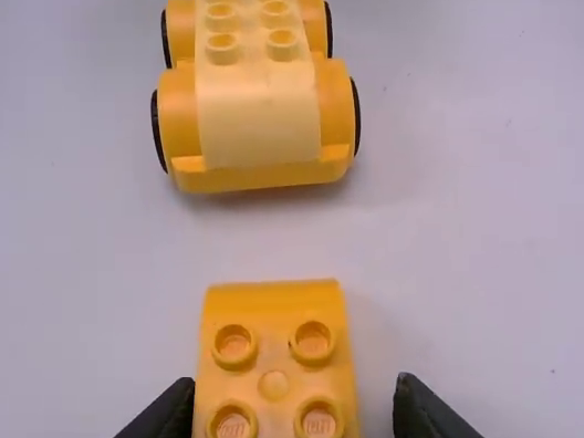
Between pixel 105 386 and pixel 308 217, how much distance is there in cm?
7.3

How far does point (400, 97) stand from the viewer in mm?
171

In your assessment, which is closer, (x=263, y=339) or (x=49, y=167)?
(x=263, y=339)

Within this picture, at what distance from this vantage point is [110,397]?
0.101 meters

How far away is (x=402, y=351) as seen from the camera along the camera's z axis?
109 mm

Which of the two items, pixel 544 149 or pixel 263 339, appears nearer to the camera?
pixel 263 339

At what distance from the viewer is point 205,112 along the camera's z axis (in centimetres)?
11.4

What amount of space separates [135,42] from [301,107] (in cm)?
11.6

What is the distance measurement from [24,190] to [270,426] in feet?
0.378

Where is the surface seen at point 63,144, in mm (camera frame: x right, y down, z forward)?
(-81, -26, 155)

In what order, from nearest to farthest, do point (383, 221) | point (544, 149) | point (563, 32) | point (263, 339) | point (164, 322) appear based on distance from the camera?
point (263, 339) < point (164, 322) < point (383, 221) < point (544, 149) < point (563, 32)

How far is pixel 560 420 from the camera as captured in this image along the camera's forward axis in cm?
9.9

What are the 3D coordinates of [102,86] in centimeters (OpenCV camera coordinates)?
(-7.6, -5.3, 17.5)

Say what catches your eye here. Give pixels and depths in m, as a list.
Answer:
- small orange-yellow block (272,386): 0.082 m

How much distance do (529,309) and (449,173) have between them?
5.2 centimetres

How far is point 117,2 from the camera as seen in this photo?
0.707ft

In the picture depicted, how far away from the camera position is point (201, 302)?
117 millimetres

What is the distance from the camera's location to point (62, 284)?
0.394 ft
